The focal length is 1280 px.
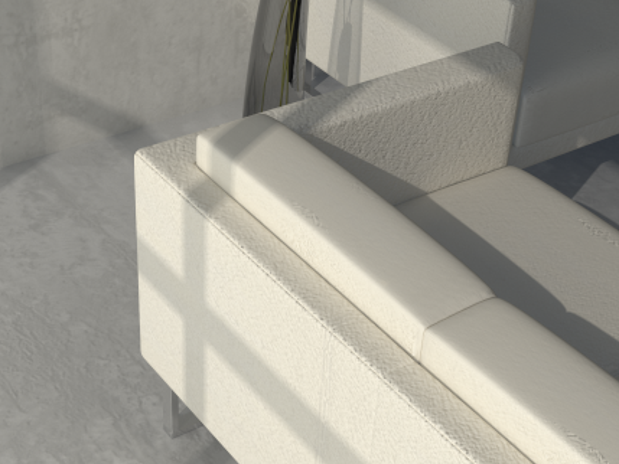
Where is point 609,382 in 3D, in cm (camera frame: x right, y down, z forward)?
(37, 19, 156)

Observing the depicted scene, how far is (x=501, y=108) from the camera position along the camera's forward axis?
244cm

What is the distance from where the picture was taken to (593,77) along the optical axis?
2889mm

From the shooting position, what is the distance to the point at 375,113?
2.24m

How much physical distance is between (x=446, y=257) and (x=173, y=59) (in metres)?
1.64

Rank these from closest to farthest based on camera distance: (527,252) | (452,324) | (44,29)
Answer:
1. (452,324)
2. (527,252)
3. (44,29)

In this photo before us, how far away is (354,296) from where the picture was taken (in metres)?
1.77

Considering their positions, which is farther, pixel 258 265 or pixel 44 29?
pixel 44 29

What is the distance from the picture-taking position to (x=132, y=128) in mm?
3279

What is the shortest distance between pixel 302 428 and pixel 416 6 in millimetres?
1301

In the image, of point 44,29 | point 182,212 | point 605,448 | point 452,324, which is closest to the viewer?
point 605,448

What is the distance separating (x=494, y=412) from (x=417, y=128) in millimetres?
857

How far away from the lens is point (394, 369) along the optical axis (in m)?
1.67

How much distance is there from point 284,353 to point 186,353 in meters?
0.34

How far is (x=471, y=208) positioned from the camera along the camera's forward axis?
7.79ft

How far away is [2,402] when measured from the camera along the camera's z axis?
243 centimetres

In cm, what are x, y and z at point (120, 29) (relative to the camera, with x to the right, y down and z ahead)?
(-45, -48, 311)

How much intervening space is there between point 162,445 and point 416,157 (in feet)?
2.33

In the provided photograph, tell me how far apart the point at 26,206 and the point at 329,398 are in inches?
55.3

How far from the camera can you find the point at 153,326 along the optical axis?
2229 mm

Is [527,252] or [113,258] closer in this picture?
[527,252]

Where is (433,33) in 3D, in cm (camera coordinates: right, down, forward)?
(27, -44, 285)

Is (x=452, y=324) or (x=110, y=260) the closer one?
(x=452, y=324)
